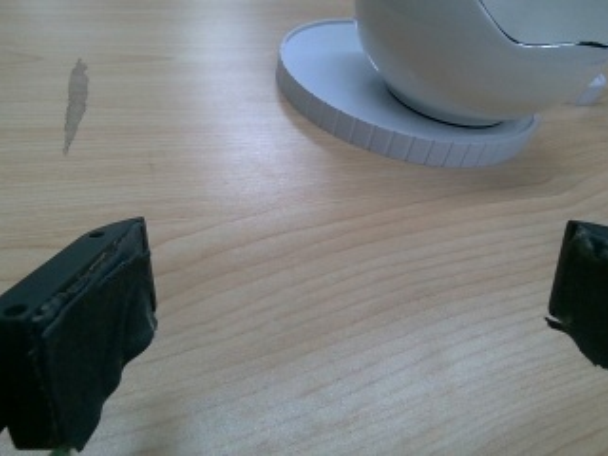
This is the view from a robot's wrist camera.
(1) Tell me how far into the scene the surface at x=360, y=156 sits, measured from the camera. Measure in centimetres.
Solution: 21.4 cm
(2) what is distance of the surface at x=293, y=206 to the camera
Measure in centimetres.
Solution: 17.8 cm
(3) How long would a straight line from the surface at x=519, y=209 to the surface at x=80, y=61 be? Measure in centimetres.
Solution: 25.6 cm
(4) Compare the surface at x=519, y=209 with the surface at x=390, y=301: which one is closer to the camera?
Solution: the surface at x=390, y=301
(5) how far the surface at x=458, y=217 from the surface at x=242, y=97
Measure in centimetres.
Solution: 13.8 cm
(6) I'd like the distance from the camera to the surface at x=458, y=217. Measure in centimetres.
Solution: 19.0 cm
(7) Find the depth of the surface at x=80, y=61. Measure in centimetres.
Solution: 24.1 cm
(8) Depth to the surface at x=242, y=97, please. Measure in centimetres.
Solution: 23.9 cm
